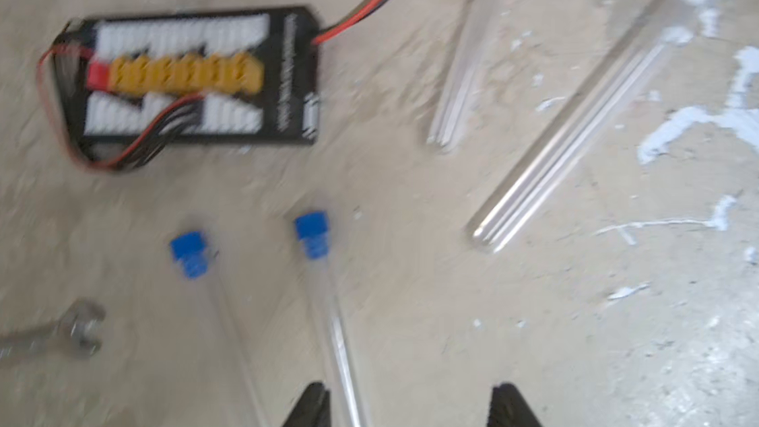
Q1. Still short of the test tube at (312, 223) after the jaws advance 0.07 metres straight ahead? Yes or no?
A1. yes

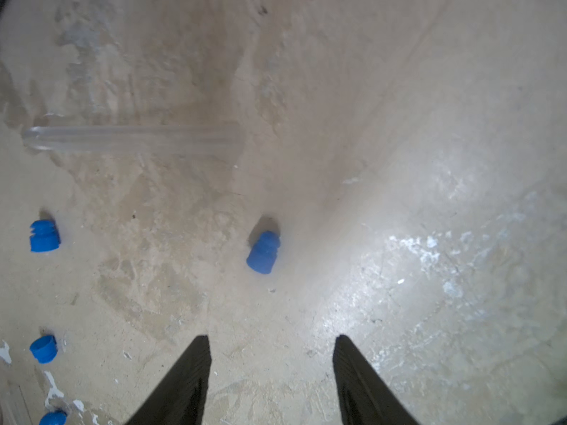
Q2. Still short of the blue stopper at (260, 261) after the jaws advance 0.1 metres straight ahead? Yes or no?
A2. no

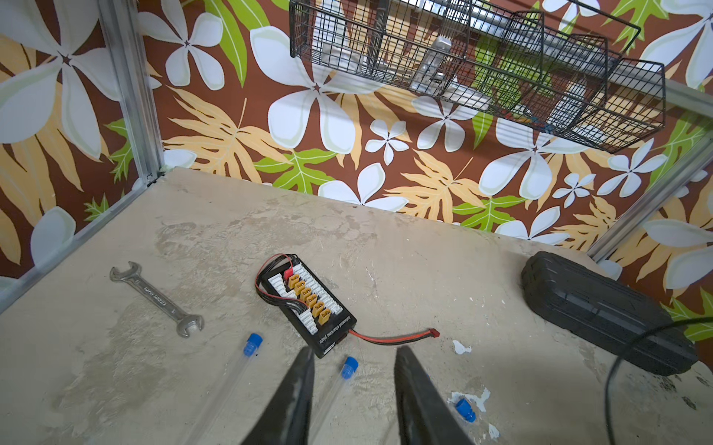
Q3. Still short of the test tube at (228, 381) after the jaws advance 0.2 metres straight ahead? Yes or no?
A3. no

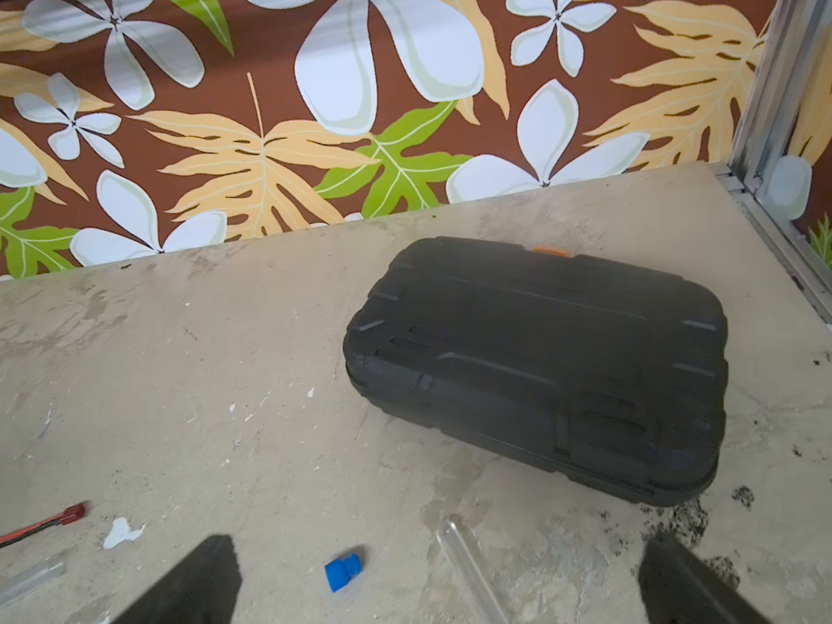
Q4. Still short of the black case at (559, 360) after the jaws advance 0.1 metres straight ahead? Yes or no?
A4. yes

